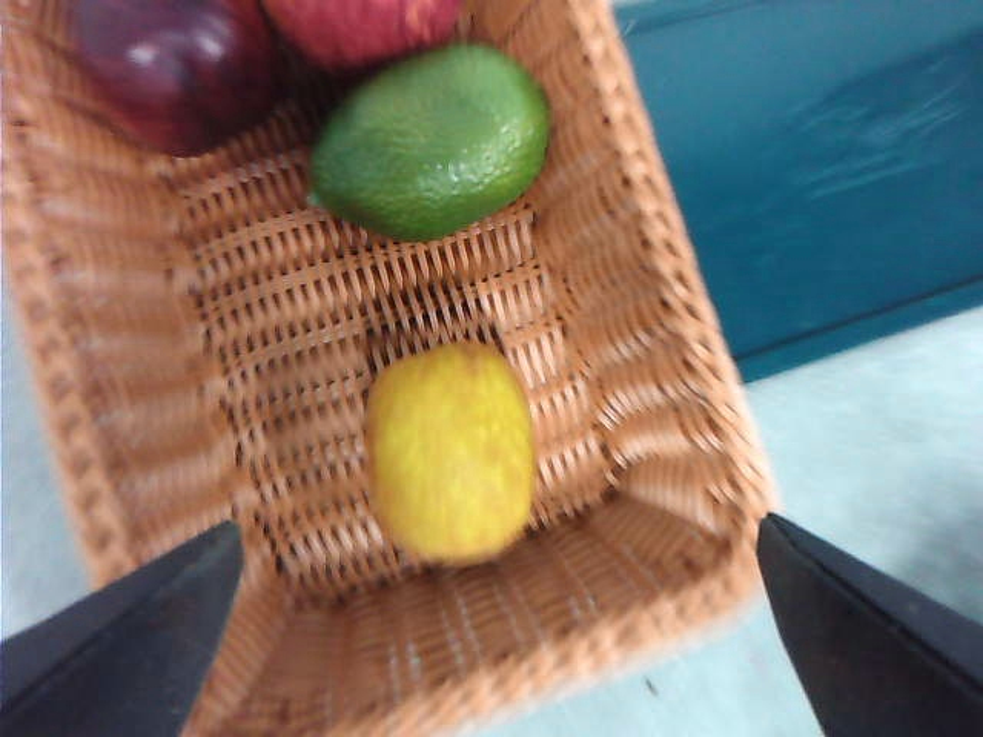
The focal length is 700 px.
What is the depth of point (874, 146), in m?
0.292
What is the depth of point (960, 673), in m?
0.075
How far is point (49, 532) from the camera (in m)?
0.250
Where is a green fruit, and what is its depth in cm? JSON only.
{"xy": [430, 142], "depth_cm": 21.4}
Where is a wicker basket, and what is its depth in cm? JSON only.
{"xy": [647, 386], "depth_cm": 23.4}
